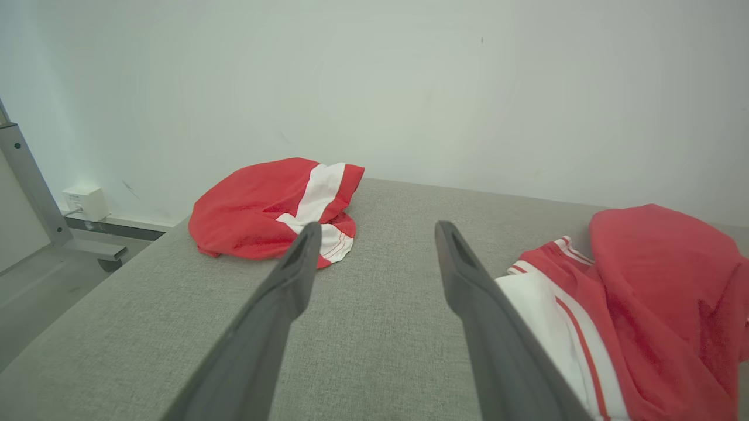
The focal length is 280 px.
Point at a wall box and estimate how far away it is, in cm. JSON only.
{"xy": [85, 202], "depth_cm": 78.0}
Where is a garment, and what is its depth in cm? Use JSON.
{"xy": [655, 281], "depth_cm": 24.7}
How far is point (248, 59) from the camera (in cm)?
59.2
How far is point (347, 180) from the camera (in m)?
0.339
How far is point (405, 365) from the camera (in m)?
0.211
